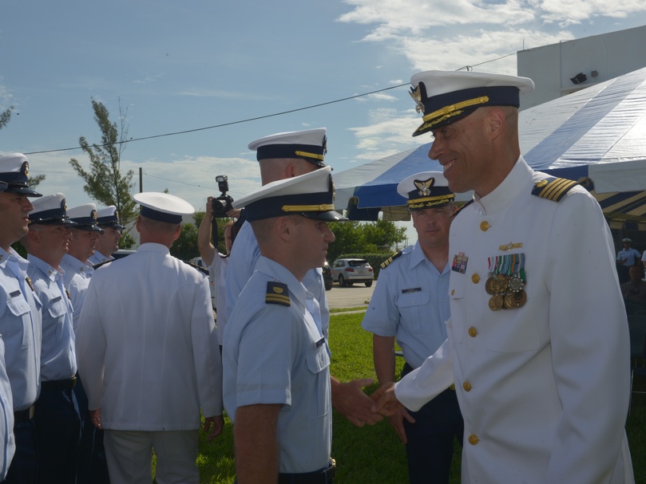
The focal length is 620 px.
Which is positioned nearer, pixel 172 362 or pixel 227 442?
pixel 172 362

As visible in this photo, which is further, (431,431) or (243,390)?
(431,431)

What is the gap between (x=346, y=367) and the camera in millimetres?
9849

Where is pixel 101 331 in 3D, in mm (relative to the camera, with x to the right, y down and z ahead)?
(-1482, 597, 4140)

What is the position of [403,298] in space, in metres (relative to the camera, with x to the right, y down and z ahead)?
(0.51, 0.36, 3.94)

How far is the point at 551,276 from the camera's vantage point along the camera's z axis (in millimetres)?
1875

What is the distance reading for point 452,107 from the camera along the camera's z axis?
85.2 inches

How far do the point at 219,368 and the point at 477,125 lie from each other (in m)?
2.71

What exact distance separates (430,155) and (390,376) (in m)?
2.12

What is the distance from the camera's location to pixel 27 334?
349 cm

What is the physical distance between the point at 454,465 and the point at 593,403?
14.1 feet

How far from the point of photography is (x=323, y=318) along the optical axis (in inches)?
145

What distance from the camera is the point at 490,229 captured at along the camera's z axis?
218cm

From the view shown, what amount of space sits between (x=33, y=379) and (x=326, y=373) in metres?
2.02

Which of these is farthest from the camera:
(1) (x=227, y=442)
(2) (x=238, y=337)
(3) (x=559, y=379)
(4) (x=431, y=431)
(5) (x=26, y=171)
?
(1) (x=227, y=442)

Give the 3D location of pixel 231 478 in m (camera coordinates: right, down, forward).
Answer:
(-0.80, 2.06, 5.41)

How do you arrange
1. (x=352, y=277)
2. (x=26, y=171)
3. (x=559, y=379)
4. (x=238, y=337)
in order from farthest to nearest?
(x=352, y=277) → (x=26, y=171) → (x=238, y=337) → (x=559, y=379)

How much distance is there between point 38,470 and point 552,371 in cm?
340

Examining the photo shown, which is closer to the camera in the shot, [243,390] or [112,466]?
[243,390]

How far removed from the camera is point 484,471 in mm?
2088

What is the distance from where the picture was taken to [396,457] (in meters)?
5.93

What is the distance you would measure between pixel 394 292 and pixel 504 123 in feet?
6.54

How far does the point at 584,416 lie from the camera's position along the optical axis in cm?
172
